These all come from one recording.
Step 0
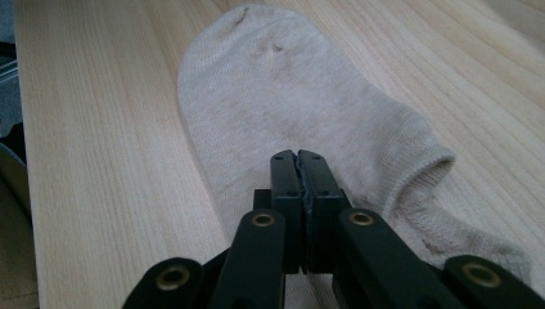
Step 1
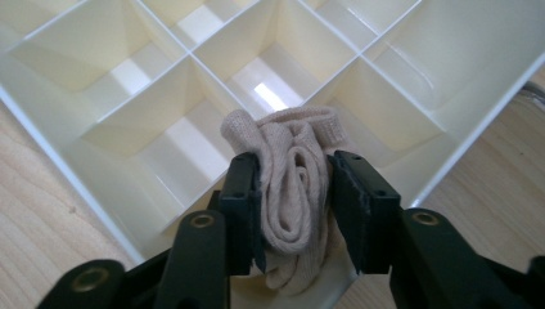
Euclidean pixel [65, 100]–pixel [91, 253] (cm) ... 9
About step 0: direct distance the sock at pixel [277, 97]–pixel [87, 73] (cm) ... 11
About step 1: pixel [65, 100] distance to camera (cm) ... 16
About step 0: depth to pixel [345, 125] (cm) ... 12
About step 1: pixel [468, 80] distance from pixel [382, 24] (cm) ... 7
